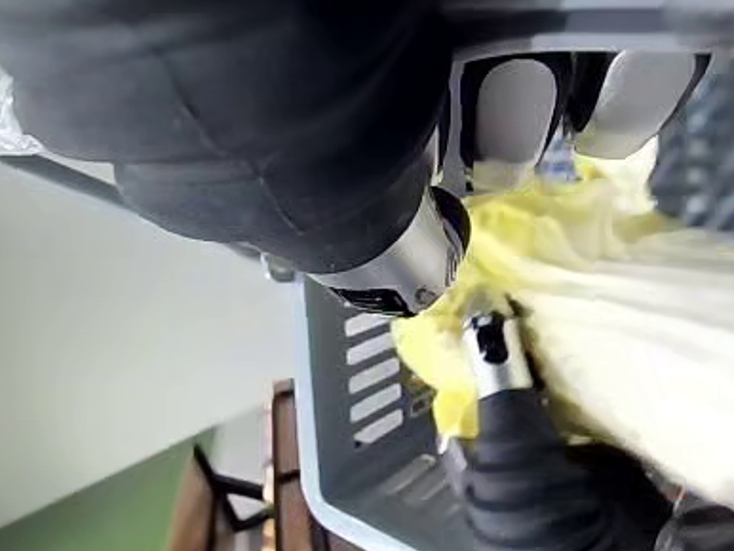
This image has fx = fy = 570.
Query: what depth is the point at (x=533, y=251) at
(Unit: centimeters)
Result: Approx. 27.9 centimeters
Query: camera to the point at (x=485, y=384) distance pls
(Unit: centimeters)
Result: Approx. 26.0 centimeters
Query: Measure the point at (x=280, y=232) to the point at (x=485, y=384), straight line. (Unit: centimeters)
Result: Approx. 20.3 centimeters
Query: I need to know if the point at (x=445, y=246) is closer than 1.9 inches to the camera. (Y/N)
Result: N
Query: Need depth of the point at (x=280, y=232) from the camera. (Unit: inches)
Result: Approx. 2.9 inches
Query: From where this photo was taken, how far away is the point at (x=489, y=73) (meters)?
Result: Approx. 0.084 meters
